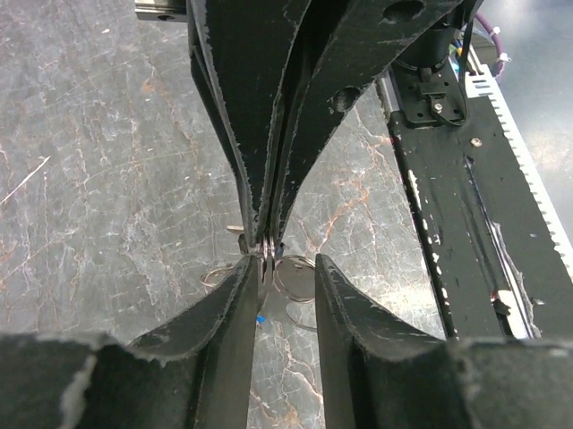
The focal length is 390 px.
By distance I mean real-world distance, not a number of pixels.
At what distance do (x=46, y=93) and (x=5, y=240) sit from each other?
0.191 m

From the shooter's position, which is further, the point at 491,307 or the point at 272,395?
the point at 491,307

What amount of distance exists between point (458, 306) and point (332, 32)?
30.8 centimetres

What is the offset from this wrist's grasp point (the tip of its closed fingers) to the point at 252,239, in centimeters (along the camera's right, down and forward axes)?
(-1.2, -0.9, 0.2)

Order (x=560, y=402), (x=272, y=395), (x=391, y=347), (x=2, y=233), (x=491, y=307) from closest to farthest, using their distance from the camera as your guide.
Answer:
(x=560, y=402) < (x=391, y=347) < (x=272, y=395) < (x=491, y=307) < (x=2, y=233)

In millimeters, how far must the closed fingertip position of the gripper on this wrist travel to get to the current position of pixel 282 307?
197

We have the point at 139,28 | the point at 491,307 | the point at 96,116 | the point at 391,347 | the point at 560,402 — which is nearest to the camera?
the point at 560,402

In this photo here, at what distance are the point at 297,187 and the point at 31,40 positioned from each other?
0.546m

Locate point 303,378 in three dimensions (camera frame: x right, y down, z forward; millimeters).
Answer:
(13, 132, 310)

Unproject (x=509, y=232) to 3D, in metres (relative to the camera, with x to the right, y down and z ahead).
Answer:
(0.207, 0.017, 0.355)

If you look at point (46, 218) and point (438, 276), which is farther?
point (46, 218)

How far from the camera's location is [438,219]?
36.6cm

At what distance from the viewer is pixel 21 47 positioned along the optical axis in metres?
0.499

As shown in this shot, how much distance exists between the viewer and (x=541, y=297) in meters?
0.327

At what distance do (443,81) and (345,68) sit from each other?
15.53 inches

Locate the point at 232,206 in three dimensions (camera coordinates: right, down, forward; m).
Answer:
(-0.053, -0.007, 0.382)

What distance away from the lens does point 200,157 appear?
0.410 m

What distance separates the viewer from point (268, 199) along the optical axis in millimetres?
136

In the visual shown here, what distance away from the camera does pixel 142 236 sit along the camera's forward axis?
372 millimetres

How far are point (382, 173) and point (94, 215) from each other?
29.1 cm

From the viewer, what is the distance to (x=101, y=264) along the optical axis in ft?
1.182

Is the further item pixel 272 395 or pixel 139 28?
pixel 139 28

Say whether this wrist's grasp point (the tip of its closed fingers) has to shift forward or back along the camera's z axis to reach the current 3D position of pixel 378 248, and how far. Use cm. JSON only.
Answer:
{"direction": "forward", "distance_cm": 20.8}

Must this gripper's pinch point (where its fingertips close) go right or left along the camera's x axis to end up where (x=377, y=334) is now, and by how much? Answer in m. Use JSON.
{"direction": "right", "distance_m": 0.019}

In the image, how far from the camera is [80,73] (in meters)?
0.473

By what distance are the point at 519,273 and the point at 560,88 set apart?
24.1cm

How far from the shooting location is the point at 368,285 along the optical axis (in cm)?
34.2
